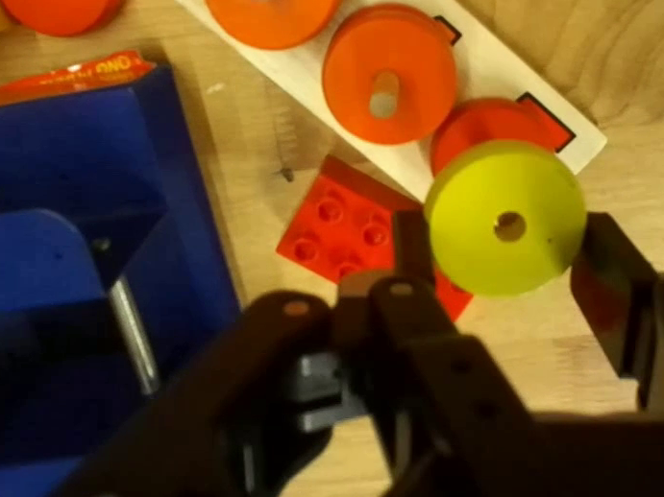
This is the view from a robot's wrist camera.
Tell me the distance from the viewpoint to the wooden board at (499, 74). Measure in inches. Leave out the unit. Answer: 8.4
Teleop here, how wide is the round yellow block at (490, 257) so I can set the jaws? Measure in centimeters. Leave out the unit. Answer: 3.5
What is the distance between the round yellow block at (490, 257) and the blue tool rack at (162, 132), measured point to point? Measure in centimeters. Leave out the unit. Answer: 10.8
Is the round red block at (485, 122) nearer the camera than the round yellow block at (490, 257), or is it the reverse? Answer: round yellow block
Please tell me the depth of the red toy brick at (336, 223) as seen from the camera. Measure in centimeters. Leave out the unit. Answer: 22.3
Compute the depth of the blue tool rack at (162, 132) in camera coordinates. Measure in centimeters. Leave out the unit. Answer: 21.2
